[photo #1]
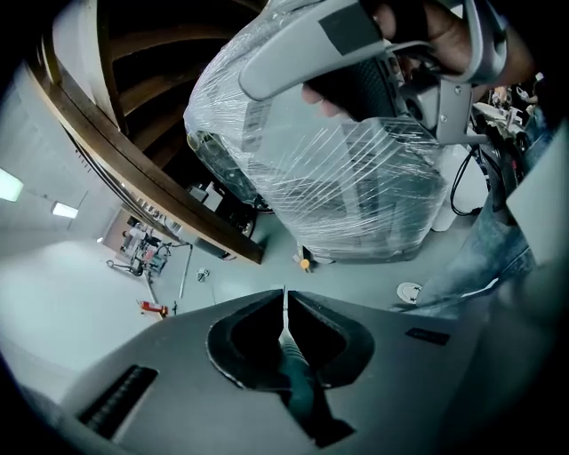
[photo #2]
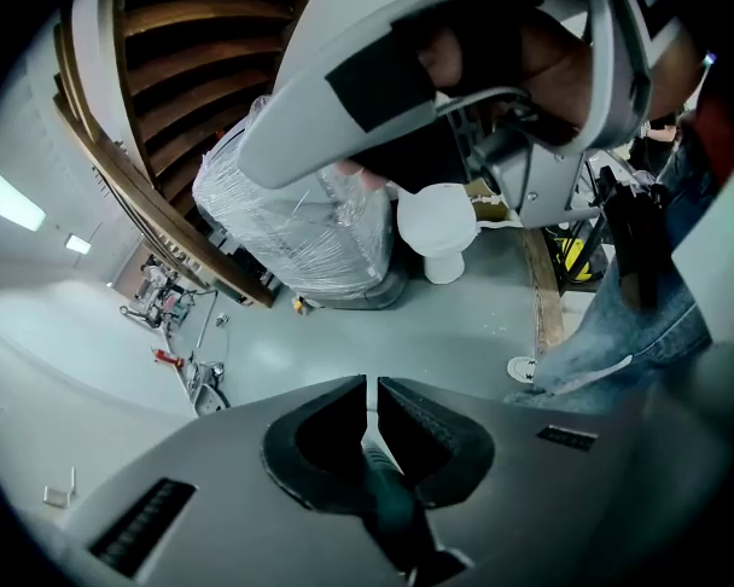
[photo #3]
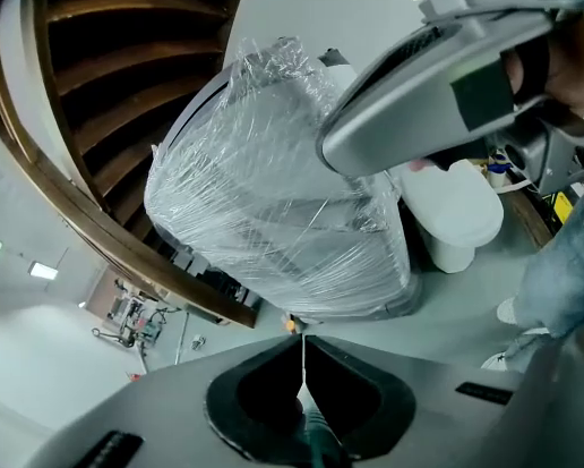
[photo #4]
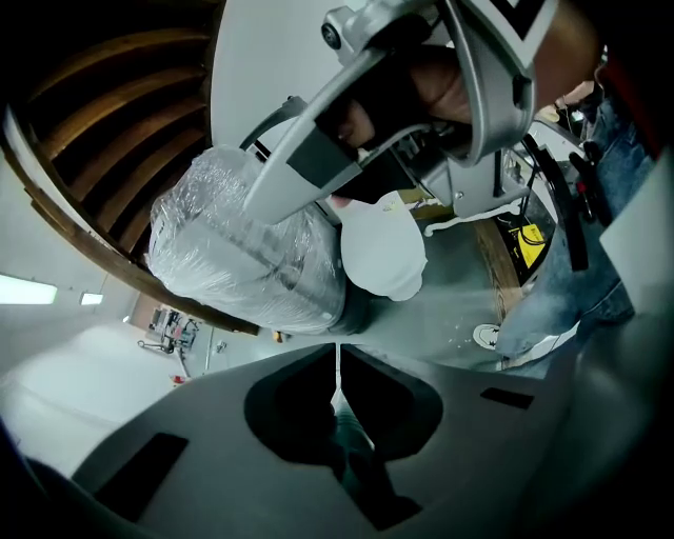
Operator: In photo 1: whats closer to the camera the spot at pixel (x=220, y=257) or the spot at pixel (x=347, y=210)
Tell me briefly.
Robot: Looks like the spot at pixel (x=347, y=210).
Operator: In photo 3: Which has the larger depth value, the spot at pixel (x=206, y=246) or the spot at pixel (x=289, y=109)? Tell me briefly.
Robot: I'd go with the spot at pixel (x=206, y=246).
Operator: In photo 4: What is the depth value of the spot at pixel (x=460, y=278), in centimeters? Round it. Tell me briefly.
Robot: Estimated at 80 centimetres.
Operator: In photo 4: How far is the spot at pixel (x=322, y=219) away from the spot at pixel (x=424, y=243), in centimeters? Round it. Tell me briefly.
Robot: About 72 centimetres apart.
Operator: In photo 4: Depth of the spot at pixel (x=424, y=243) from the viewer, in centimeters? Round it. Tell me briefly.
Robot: Estimated at 102 centimetres.
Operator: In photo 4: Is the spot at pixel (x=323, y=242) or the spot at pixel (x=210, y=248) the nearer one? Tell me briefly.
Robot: The spot at pixel (x=210, y=248), it seems.
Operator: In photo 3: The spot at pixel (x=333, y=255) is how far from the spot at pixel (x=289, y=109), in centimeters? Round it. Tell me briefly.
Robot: They're about 36 centimetres apart.
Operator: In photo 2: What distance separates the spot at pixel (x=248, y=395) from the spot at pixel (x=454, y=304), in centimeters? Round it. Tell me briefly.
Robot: It comes to 167 centimetres.
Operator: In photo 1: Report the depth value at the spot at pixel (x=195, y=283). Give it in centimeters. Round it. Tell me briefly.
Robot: 154 centimetres from the camera.
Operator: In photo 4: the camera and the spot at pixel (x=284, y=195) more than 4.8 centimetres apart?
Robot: Yes.
